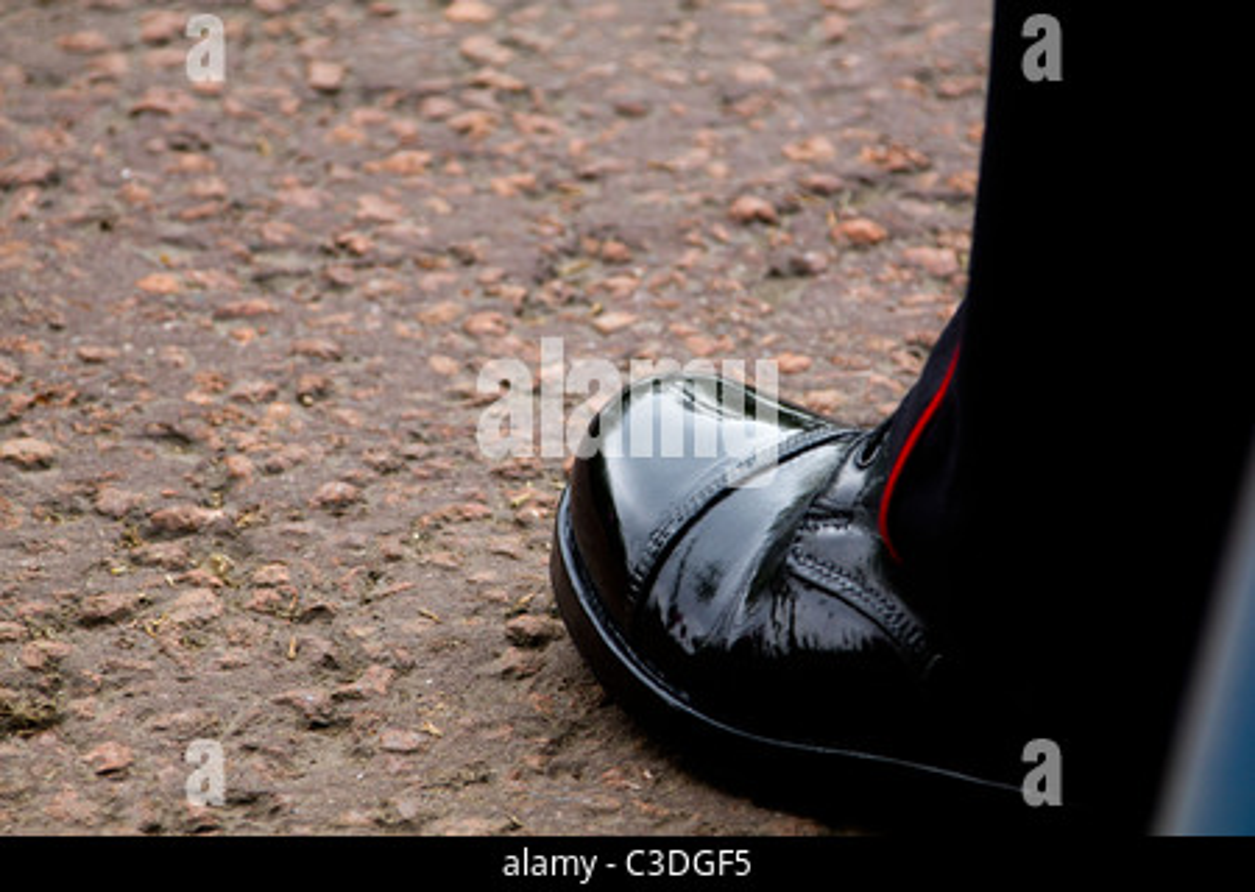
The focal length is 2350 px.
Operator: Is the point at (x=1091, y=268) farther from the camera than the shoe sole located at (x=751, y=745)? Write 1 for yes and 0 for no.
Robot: 0
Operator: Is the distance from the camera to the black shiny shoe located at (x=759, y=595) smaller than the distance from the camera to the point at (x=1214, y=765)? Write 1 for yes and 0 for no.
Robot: 0
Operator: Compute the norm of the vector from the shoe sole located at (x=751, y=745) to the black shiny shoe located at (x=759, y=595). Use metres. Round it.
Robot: About 0.05 m apart.
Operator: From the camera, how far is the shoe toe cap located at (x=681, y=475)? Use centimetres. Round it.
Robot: I'd estimate 79 cm.
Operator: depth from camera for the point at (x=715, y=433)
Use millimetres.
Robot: The camera is 812 mm from the point at (x=715, y=433).
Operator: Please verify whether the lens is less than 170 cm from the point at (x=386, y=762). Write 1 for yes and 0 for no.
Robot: 1
